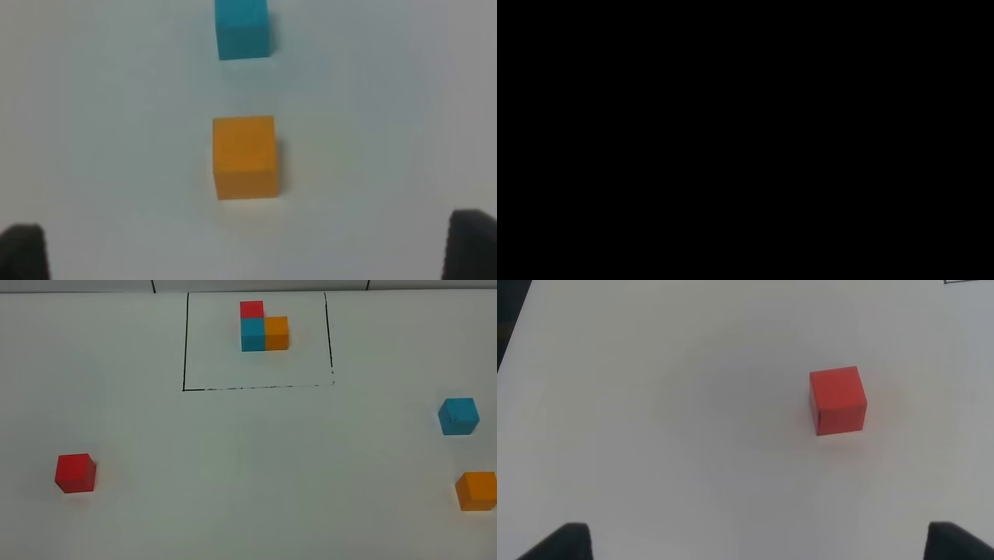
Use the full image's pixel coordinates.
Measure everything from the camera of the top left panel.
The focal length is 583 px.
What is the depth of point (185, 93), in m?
0.44
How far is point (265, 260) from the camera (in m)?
0.36
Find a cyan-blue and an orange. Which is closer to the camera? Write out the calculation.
Cyan-blue: at (242, 22), depth ≈ 43.3 cm
Orange: at (246, 157), depth ≈ 36.4 cm
Compare the depths: 36.4 < 43.3
Answer: orange
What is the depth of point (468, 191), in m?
0.38
